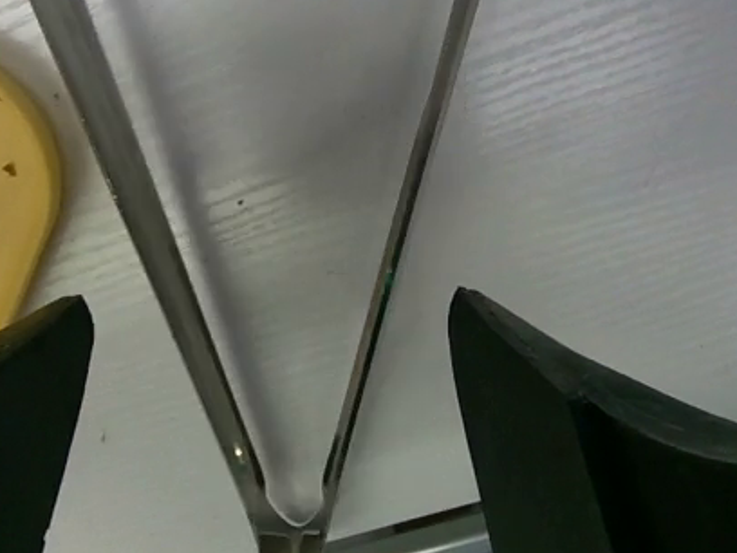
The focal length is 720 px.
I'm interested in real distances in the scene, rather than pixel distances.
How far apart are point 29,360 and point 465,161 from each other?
0.386 feet

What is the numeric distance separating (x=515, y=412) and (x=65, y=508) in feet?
0.604

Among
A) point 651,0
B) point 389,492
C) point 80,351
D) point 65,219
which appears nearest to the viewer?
point 80,351

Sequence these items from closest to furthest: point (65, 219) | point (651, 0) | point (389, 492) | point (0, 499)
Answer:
1. point (0, 499)
2. point (651, 0)
3. point (65, 219)
4. point (389, 492)

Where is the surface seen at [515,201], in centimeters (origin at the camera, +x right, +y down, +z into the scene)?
(3.8, -2.0, 19.3)

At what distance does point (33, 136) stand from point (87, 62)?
2.5cm

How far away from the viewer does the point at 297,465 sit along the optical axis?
0.231 meters

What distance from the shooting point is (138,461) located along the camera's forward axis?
0.754 ft

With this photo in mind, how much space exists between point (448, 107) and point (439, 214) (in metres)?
0.029

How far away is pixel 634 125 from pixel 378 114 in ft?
0.211

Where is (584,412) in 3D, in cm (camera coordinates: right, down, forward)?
(2.6, 1.6, 9.1)

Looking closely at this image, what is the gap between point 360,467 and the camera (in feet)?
0.758

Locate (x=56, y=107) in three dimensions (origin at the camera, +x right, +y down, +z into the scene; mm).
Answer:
(-82, -44, 178)

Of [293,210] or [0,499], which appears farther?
[293,210]

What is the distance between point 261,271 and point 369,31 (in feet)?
0.236

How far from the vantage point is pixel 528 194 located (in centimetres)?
19.2

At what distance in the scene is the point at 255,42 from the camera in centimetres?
17.2

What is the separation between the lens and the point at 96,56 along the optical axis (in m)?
0.172

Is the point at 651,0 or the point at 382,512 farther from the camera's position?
the point at 382,512

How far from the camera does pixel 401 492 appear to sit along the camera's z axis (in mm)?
236

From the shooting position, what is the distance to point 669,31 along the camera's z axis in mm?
174

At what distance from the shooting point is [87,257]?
0.197 meters

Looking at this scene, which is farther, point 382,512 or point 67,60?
point 382,512
